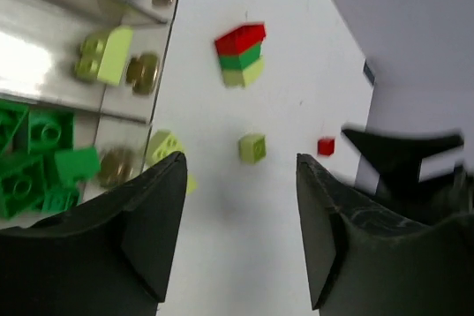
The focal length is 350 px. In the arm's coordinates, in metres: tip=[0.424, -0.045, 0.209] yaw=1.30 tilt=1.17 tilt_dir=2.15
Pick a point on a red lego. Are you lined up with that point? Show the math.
Red lego: at (243, 38)
Where the gripper would land if it went straight down: (46, 129)
Gap right in the picture ≈ 0.216 m
Gap up in the picture ≈ 0.080 m
Picture right, in the arm's axes = (cos(yaw), sin(yaw)) = (cos(1.30), sin(1.30)) = (0.267, 0.964)
Picture up, in the arm's axes = (-sin(yaw), cos(yaw)) = (-0.964, 0.267)
Move = gap right * picture right + gap up * picture up = 0.216 * (0.267, 0.964) + 0.080 * (-0.964, 0.267) = (-0.019, 0.230) m
Target = tip + move = (0.424, -0.045) + (-0.019, 0.230) = (0.405, 0.185) m
Distance to move = sqrt((-0.019)^2 + 0.230^2) = 0.231 m
Lined up (within 0.02 m)? 0.231 >= 0.02, so no
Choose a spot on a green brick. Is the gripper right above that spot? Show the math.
Green brick: at (229, 61)
Where the gripper would land if it went straight down: (46, 129)
Gap right in the picture ≈ 0.211 m
Gap up in the picture ≈ 0.053 m
Picture right, in the arm's axes = (cos(yaw), sin(yaw)) = (cos(1.30), sin(1.30)) = (0.267, 0.964)
Picture up, in the arm's axes = (-sin(yaw), cos(yaw)) = (-0.964, 0.267)
Move = gap right * picture right + gap up * picture up = 0.211 * (0.267, 0.964) + 0.053 * (-0.964, 0.267) = (0.005, 0.218) m
Target = tip + move = (0.424, -0.045) + (0.005, 0.218) = (0.429, 0.173) m
Distance to move = sqrt(0.005^2 + 0.218^2) = 0.218 m
Lined up (within 0.02 m)? 0.218 >= 0.02, so no
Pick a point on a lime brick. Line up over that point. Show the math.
Lime brick: at (233, 78)
Where the gripper would land if it went straight down: (46, 129)
Gap right in the picture ≈ 0.221 m
Gap up in the picture ≈ 0.034 m
Picture right, in the arm's axes = (cos(yaw), sin(yaw)) = (cos(1.30), sin(1.30)) = (0.267, 0.964)
Picture up, in the arm's axes = (-sin(yaw), cos(yaw)) = (-0.964, 0.267)
Move = gap right * picture right + gap up * picture up = 0.221 * (0.267, 0.964) + 0.034 * (-0.964, 0.267) = (0.026, 0.222) m
Target = tip + move = (0.424, -0.045) + (0.026, 0.222) = (0.450, 0.177) m
Distance to move = sqrt(0.026^2 + 0.222^2) = 0.224 m
Lined up already (within 0.02 m)? 0.224 >= 0.02, so no
